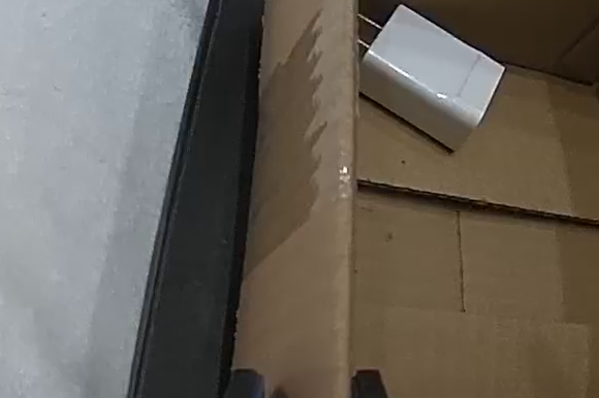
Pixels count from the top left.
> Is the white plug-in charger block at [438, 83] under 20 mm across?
no
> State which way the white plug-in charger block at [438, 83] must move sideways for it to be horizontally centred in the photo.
left
